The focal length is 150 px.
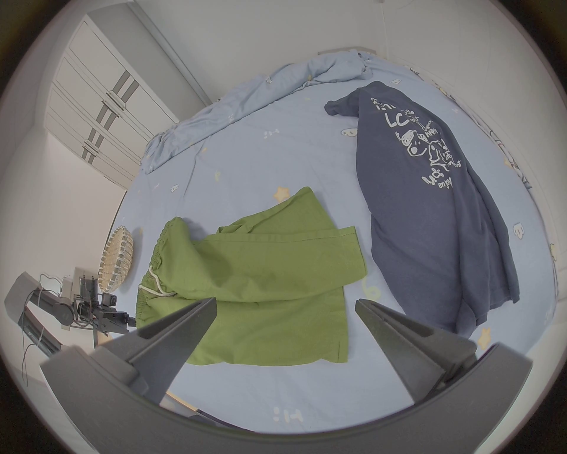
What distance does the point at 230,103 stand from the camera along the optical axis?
545mm

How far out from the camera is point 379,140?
249 millimetres

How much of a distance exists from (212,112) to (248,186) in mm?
564

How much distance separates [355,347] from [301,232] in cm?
18.5

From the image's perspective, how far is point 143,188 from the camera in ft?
2.204

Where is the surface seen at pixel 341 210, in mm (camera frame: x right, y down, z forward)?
(97, -28, 246)

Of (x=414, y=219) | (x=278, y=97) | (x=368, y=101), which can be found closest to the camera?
(x=414, y=219)

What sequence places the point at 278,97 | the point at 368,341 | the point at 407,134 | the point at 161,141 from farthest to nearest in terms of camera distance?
the point at 161,141
the point at 278,97
the point at 407,134
the point at 368,341

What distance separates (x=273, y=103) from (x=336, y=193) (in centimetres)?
52.1

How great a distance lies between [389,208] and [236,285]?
0.851ft

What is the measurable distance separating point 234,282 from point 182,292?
130 mm

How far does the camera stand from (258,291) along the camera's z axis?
202mm

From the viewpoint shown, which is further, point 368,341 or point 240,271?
point 240,271

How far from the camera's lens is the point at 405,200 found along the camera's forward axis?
206mm

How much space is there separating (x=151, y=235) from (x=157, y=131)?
1201 millimetres

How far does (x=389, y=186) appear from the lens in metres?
0.224

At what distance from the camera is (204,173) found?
0.443 m

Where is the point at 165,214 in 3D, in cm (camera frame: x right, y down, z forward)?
(-40.0, -4.3, 43.8)

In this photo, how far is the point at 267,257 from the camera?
0.245 metres

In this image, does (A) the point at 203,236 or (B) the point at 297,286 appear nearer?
(B) the point at 297,286

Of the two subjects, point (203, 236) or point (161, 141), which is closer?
point (203, 236)

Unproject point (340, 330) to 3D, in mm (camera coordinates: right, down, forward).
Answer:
(72, 130, 166)

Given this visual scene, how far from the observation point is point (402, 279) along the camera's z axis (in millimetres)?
166
